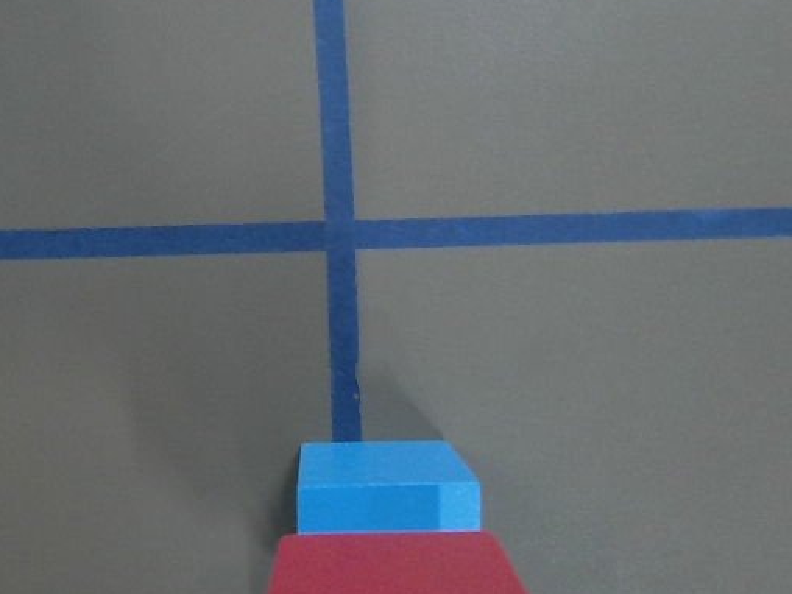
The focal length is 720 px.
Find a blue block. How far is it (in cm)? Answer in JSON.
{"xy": [388, 484], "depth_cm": 19.6}
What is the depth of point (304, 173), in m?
0.245
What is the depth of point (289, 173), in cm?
24.4
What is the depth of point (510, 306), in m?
0.246
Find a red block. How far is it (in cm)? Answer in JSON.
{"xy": [385, 579], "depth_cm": 14.9}
